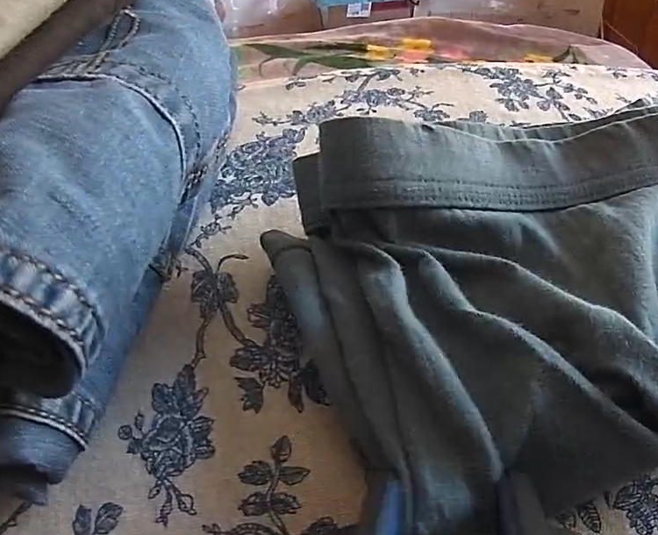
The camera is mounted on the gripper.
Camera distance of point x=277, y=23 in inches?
Approx. 73.0 inches
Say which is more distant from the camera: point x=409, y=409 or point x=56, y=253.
Point x=409, y=409
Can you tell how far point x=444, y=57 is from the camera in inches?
Approx. 44.3 inches
